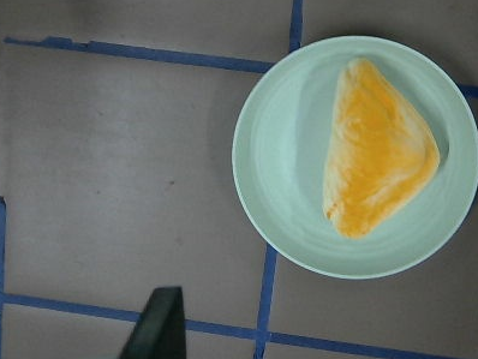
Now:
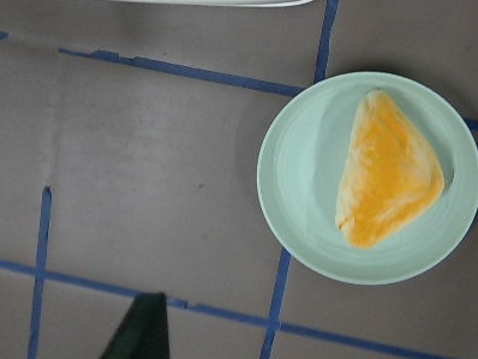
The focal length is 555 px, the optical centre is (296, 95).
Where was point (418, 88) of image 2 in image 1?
[403, 51]
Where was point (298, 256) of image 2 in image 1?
[285, 253]
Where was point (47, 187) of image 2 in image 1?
[0, 198]
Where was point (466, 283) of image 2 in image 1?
[473, 269]
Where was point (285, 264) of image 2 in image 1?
[271, 264]
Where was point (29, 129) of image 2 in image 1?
out of view
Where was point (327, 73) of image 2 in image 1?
[302, 43]
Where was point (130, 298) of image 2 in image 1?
[99, 317]
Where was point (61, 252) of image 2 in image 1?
[21, 271]
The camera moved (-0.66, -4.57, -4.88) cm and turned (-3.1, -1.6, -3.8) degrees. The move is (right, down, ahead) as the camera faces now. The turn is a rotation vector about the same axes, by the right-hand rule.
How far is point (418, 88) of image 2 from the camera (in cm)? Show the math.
Match in image 1: (403, 51)
Lens distortion: small
With the camera's turn undone = (403, 51) rotated by (3.1, 1.6, 3.8) degrees = (424, 28)
Parallax in y = 28 − 88 = -60 px
Pixels from centre = 28 − 95 = -67 px
Depth = (focal length × move down − pixels from centre × move ahead) ÷ parallax = (555 × (-4.57) − (-67) × (-4.88)) ÷ (-60) = (-2536.35 − 326.96) ÷ (-60) = -2863.31 ÷ (-60) = 47.7 cm
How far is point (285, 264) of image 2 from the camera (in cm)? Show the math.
Match in image 1: (271, 264)
Lens distortion: small
With the camera's turn undone = (271, 264) rotated by (3.1, 1.6, 3.8) degrees = (277, 230)
Parallax in y = 230 − 264 = -34 px
Pixels from centre = 230 − 95 = 135 px
Depth = (focal length × move down − pixels from centre × move ahead) ÷ parallax = (555 × (-4.57) − 135 × (-4.88)) ÷ (-34) = (-2536.35 − (-658.8)) ÷ (-34) = -1877.55 ÷ (-34) = 55.2 cm
